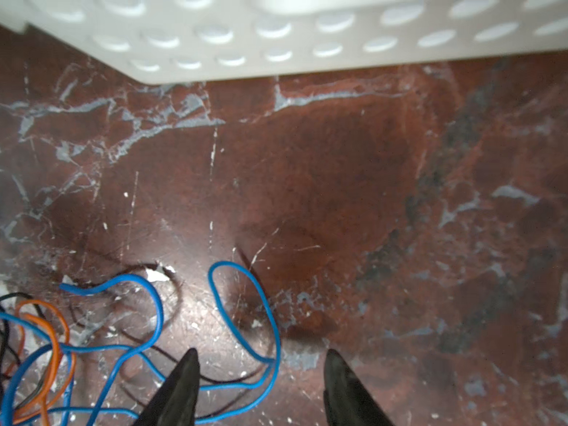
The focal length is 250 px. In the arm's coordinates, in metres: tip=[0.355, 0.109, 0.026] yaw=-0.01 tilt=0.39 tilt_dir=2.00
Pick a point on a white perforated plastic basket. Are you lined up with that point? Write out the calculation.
White perforated plastic basket: at (166, 41)
Going straight down, the gripper lands at: (262, 332)
Error right in the image ≈ -0.021 m
Error up in the image ≈ 0.098 m
Image right, in the arm's axes = (cos(yaw), sin(yaw)) = (cos(-0.01), sin(-0.01)) = (1.000, -0.010)
Image up, in the arm's axes = (-sin(yaw), cos(yaw)) = (0.010, 1.000)
Move = error right × image right + error up × image up = -0.021 × (1.000, -0.010) + 0.098 × (0.010, 1.000) = (-0.020, 0.098) m
New position = tip + move = (0.355, 0.109) + (-0.020, 0.098) = (0.335, 0.207) m
Distance to move = √((-0.020)² + 0.098²) = 0.100 m
Lined up (within 0.02 m)? 0.100 ≥ 0.02, so no
